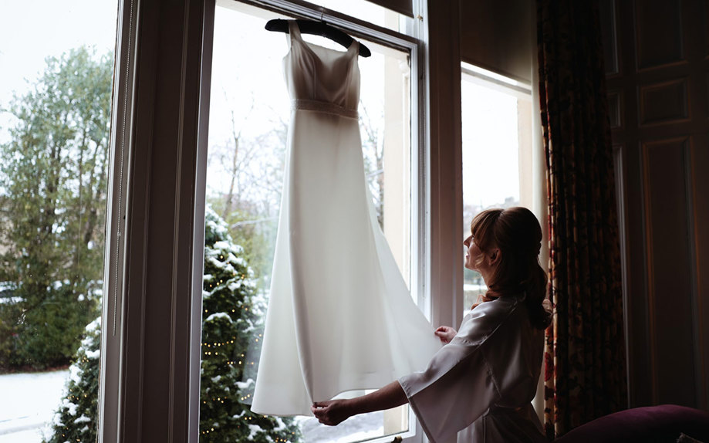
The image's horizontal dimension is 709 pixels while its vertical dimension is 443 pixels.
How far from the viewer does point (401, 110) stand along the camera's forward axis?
6.67ft

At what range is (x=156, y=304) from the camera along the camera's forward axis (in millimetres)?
1373

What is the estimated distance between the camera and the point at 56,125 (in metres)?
1.31

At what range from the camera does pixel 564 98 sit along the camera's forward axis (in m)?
2.26

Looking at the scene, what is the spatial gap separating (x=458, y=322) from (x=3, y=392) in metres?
1.53

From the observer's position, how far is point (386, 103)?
1.99m

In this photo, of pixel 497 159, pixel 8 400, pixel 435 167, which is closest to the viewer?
pixel 8 400

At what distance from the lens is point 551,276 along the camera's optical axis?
2221mm

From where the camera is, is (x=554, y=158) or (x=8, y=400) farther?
(x=554, y=158)

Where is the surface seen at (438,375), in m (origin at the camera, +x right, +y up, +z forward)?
(0.23, -0.43, 1.38)

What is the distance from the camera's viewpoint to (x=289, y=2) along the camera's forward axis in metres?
1.69

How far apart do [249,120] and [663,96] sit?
6.49 feet

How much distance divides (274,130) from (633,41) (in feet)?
6.31

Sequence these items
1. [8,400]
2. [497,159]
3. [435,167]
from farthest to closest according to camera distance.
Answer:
[497,159] → [435,167] → [8,400]

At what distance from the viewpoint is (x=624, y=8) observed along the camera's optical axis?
2.52 meters

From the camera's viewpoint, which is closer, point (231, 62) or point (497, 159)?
point (231, 62)

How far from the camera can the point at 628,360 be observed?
2422 mm

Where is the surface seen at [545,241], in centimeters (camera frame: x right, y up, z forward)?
(91, -10, 239)

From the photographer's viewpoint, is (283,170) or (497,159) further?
(497,159)

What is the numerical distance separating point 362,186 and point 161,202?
2.09 feet

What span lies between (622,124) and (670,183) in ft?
1.21

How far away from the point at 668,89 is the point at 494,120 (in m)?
0.82

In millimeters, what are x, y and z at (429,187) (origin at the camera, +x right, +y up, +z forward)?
(300, 135, 2010)
